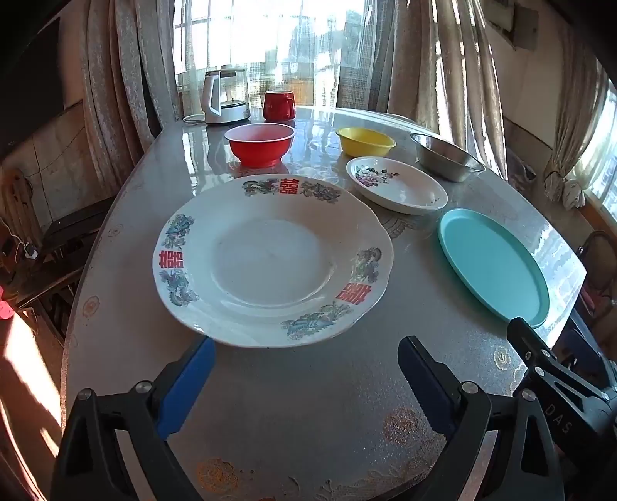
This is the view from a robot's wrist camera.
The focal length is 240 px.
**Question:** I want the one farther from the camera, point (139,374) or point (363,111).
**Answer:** Given point (139,374) and point (363,111), the farther one from the lens is point (363,111).

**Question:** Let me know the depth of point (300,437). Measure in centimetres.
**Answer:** The estimated depth of point (300,437) from the camera is 12.0 cm.

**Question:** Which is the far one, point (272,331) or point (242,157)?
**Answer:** Depth comparison of point (272,331) and point (242,157): the farther is point (242,157).

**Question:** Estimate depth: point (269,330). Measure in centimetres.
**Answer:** The camera is separated from point (269,330) by 13.5 cm.

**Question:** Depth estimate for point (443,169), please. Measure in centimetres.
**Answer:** Point (443,169) sits 37.0 cm from the camera.

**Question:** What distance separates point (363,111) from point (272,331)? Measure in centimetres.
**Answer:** Measured in 3D, the distance from point (363,111) to point (272,331) is 93.6 cm.

